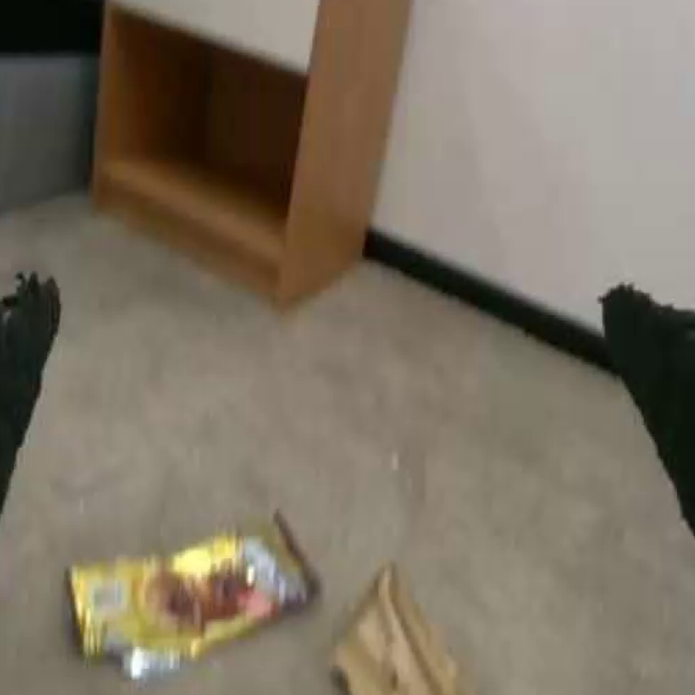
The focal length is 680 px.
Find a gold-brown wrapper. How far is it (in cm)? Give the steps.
Location: (152, 612)
Opposite edges: (77, 630), (310, 570)
Size in pixels = sqrt((310 - 77)^2 + (630 - 570)^2) = 241 px
True size: about 20.0 cm
Depth = focal length * true size / size in pixels = 680 * 20.0 / 241 = 56.4 cm
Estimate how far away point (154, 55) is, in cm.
118.9
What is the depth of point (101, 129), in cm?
112.8
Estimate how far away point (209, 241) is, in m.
1.067
